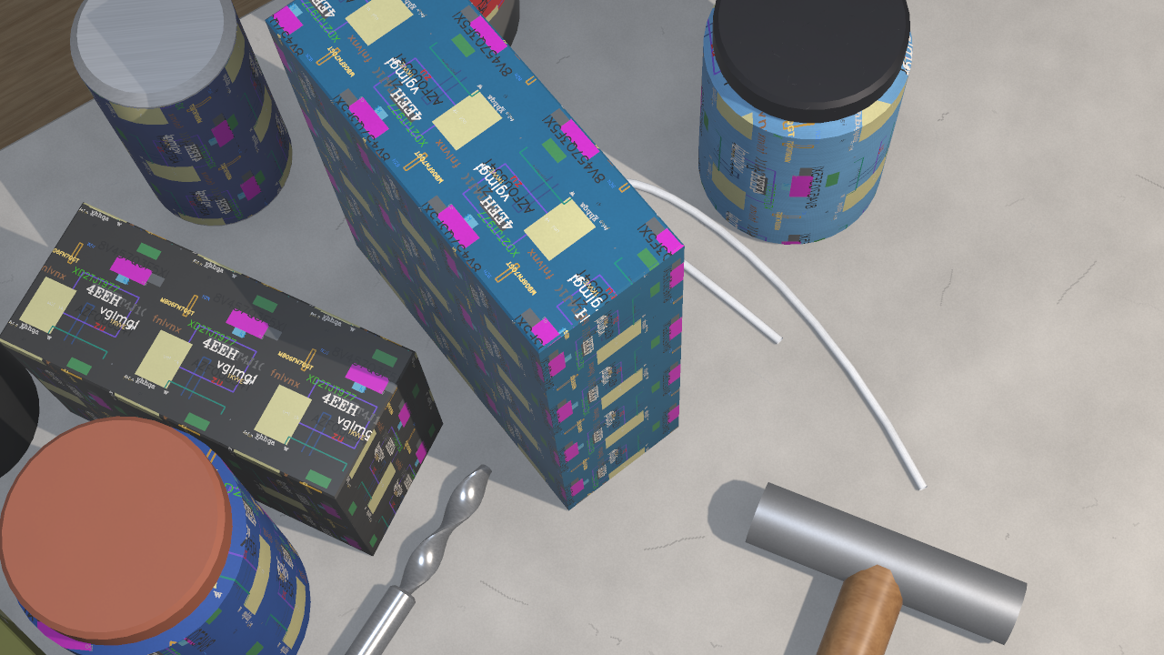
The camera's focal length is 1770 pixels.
Query: ok so pixel (x=79, y=85) and the can at (x=185, y=103), which one is further away from the camera in this shot
1: the can at (x=185, y=103)
2: pixel (x=79, y=85)
Result: 2
Query: How much distance separates the camera from the box at (x=230, y=373)?
1: 1199 mm
2: 378 mm
3: 673 mm
Result: 3
Query: Estimate how far from the lens the hammer at (x=882, y=574) is.
1: 2143 mm
2: 1479 mm
3: 704 mm
4: 1020 mm
Result: 3
Query: Give me the range from the camera to pixel (x=564, y=168).
1: 357 mm
2: 581 mm
3: 220 mm
4: 946 mm
Result: 2
Query: Quick sanity check: pixel (x=780, y=213) more than 1700 mm out from the camera?
1: Yes
2: No
Result: 2
Query: what depth is pixel (x=1040, y=516) at
1: 273 mm
2: 735 mm
3: 448 mm
4: 166 mm
Result: 2
